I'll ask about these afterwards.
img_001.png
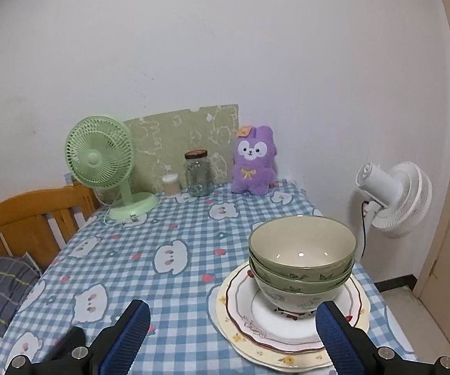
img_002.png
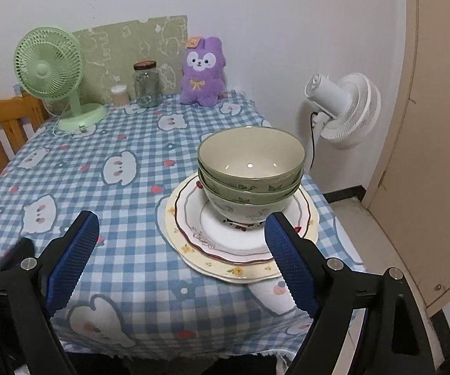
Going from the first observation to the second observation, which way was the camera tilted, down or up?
down
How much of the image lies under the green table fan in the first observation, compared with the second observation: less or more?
less
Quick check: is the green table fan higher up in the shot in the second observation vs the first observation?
yes
